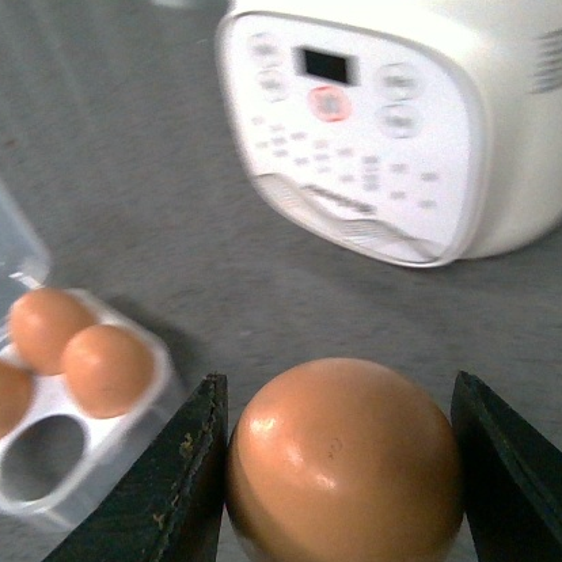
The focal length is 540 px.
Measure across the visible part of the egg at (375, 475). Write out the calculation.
Physical size: about 3.7 cm
Edge pixels: (227, 475), (460, 475)
Size in pixels = 460 - 227 = 233 px
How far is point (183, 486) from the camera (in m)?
0.071
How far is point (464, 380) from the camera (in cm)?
9.5
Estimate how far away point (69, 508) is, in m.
0.234
